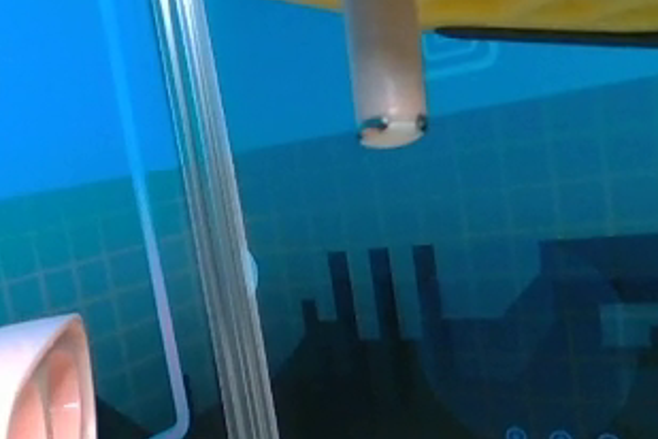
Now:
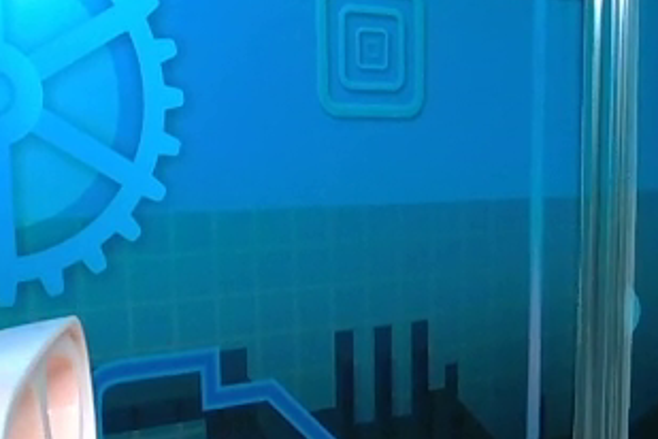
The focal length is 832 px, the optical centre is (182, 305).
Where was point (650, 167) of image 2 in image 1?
[238, 128]
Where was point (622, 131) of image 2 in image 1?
[206, 95]
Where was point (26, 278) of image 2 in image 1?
out of view
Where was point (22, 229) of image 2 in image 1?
out of view
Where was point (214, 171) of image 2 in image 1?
out of view
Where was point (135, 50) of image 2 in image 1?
out of view
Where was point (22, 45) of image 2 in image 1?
out of view
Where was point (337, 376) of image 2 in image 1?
out of view
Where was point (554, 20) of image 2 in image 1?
out of view
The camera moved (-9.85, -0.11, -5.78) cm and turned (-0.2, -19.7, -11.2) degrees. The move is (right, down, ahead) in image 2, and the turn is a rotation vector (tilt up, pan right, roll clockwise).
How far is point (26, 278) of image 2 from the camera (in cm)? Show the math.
Match in image 1: out of view, so can't triangulate
Depth ≈ 58.7 cm
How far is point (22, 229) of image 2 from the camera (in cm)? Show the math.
Match in image 1: out of view, so can't triangulate
Depth ≈ 58.3 cm
